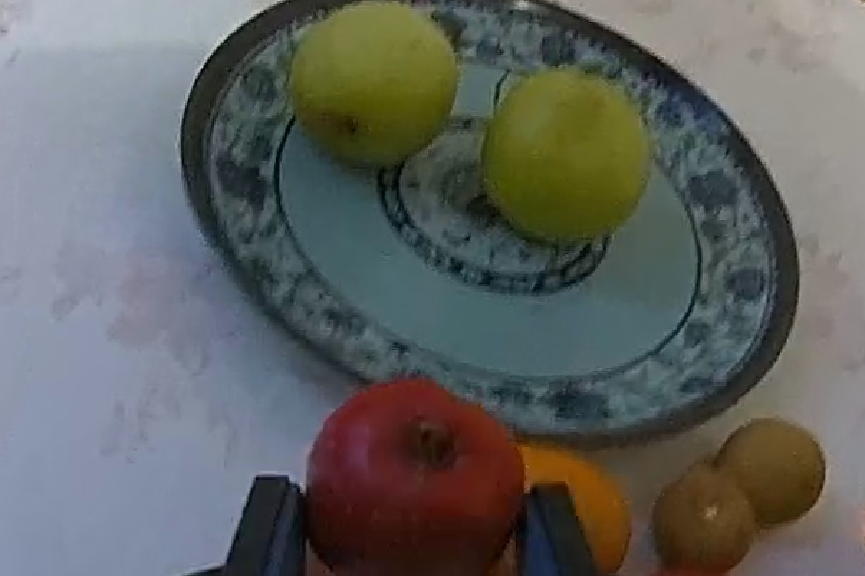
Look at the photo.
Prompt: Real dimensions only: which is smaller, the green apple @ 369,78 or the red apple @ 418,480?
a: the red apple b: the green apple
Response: a

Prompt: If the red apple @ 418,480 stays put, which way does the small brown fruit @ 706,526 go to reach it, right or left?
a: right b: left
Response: b

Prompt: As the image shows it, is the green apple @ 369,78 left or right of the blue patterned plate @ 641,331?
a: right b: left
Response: b

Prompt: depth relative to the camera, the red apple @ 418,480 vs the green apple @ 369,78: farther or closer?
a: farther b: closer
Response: b

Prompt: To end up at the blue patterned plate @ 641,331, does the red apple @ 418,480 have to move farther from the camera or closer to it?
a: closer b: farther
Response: b

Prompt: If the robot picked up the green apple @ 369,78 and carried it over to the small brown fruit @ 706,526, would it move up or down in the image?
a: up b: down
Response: b

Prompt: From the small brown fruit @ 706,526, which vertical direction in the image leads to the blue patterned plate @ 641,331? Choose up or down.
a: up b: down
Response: a

